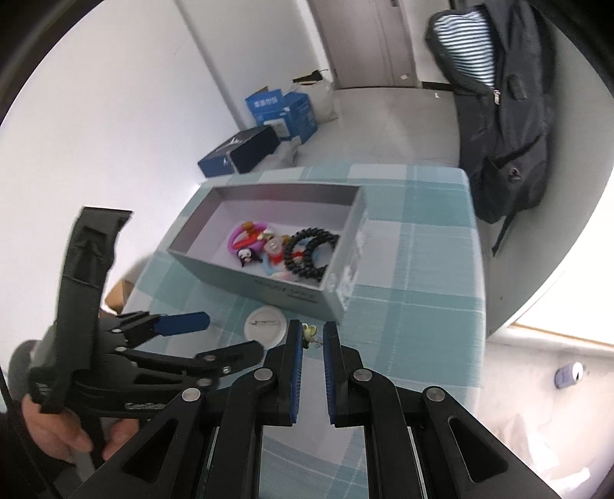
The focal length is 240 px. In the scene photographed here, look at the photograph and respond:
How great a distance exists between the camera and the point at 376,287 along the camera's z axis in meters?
0.196

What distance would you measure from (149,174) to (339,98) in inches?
67.32

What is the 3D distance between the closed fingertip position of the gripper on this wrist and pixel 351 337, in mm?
60

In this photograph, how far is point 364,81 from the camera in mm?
1765

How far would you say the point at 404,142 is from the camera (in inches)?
41.78

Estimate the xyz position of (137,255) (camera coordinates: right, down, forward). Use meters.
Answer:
(-0.783, -0.048, 0.838)

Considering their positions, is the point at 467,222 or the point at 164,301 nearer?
the point at 467,222

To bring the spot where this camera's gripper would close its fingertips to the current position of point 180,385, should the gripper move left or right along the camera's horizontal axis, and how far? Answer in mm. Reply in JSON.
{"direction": "left", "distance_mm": 67}

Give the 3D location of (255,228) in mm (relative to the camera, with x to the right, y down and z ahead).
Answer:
(-67, -43, 267)

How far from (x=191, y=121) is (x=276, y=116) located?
48.9 cm

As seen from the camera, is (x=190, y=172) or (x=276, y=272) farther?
(x=190, y=172)

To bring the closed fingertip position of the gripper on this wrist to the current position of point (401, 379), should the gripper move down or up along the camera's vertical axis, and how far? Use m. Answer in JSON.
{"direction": "down", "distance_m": 0.044}

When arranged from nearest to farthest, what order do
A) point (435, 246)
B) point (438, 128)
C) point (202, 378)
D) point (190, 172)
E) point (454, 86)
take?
point (202, 378), point (435, 246), point (454, 86), point (190, 172), point (438, 128)

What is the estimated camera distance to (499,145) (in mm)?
248

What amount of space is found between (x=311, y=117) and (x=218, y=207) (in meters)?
1.316

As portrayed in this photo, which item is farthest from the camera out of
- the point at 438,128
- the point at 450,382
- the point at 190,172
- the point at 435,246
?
the point at 438,128

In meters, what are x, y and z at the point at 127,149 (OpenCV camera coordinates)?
(-0.777, -0.489, 0.667)

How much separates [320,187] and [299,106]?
1.285 metres

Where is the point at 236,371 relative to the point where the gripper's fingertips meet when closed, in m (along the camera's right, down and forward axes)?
(-0.051, 0.031, 0.008)

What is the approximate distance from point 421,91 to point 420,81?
0.128 m

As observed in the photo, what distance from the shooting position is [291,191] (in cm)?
21.7

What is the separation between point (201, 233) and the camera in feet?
0.827

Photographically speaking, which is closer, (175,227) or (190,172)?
(175,227)

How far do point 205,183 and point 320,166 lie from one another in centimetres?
23.6

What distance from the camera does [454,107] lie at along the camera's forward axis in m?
1.223

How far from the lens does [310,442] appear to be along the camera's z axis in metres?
0.139

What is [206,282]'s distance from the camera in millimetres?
254
